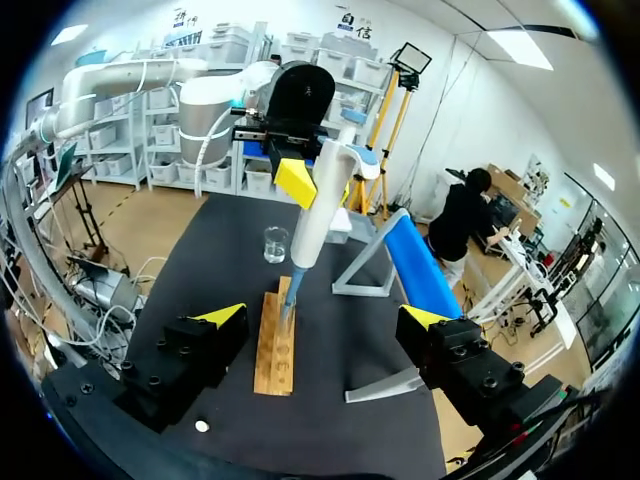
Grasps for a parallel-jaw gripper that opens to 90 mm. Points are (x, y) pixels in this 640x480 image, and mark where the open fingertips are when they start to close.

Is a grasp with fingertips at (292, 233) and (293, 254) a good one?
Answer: No

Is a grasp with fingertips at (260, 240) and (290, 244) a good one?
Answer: Yes

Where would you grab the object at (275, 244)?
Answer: [[260, 241], [290, 244]]

